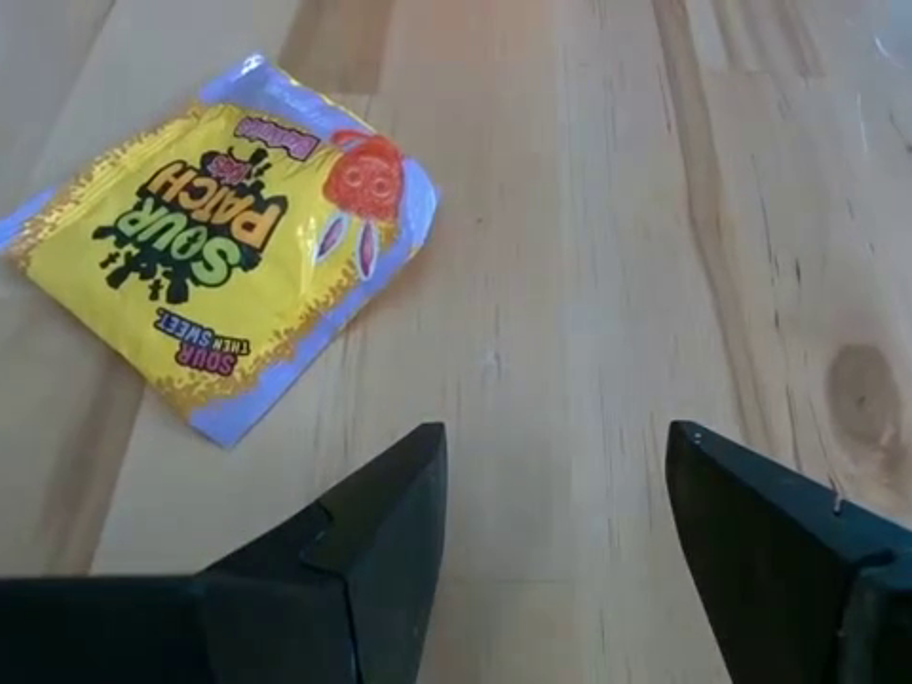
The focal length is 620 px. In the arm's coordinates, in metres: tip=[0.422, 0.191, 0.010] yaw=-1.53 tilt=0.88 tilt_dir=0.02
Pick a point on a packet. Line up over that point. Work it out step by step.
Packet: at (227, 234)
Going straight down, the gripper lands at: (559, 476)
Gap right in the picture ≈ -0.068 m
Gap up in the picture ≈ 0.045 m
Picture right, in the arm's axes = (cos(yaw), sin(yaw)) = (cos(-1.53), sin(-1.53)) = (0.041, -0.999)
Picture up, in the arm's axes = (-sin(yaw), cos(yaw)) = (0.999, 0.041)
Move = gap right * picture right + gap up * picture up = -0.068 * (0.041, -0.999) + 0.045 * (0.999, 0.041) = (0.042, 0.070) m
Target = tip + move = (0.422, 0.191) + (0.042, 0.070) = (0.464, 0.261) m
Distance to move = sqrt(0.042^2 + 0.070^2) = 0.082 m
Lined up to begin with (within 0.02 m)? 0.082 >= 0.02, so no
